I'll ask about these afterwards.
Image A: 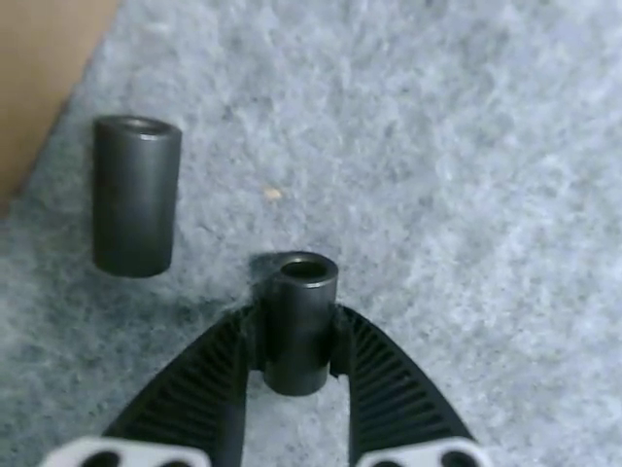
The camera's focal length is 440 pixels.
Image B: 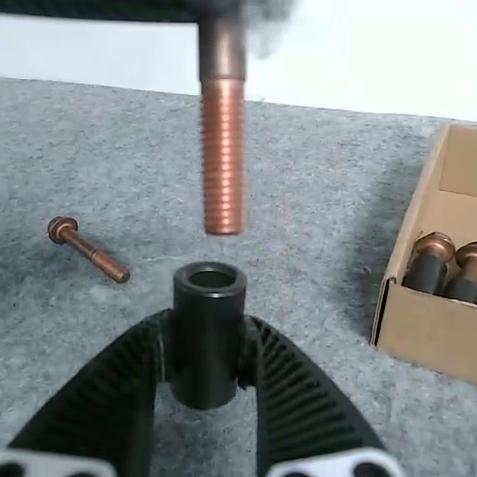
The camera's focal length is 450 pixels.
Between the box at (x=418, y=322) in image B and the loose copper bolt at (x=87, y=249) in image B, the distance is 19.3 cm.
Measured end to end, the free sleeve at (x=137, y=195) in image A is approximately 4.4 cm.
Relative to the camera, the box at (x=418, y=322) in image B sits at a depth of 19.3 cm.
